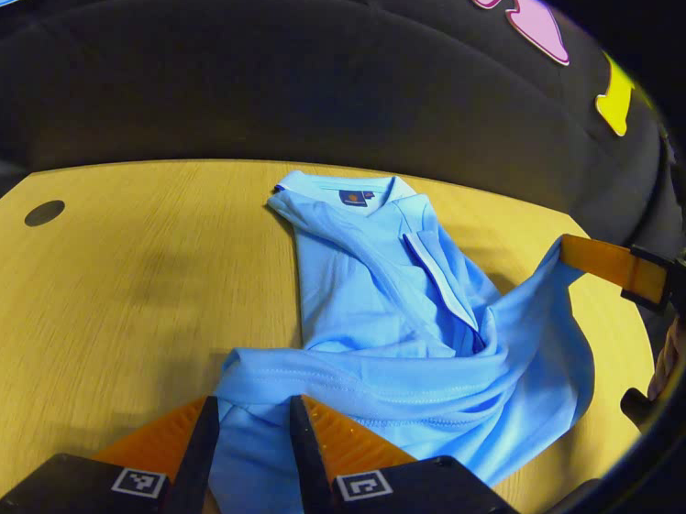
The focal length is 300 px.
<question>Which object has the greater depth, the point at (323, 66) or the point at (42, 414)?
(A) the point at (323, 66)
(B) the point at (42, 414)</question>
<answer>A</answer>
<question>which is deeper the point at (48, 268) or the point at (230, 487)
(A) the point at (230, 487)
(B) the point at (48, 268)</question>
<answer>B</answer>
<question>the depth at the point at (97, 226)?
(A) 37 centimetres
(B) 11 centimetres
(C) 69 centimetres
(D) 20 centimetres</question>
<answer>D</answer>
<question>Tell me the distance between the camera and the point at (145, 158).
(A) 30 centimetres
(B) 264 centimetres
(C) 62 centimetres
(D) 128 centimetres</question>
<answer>A</answer>
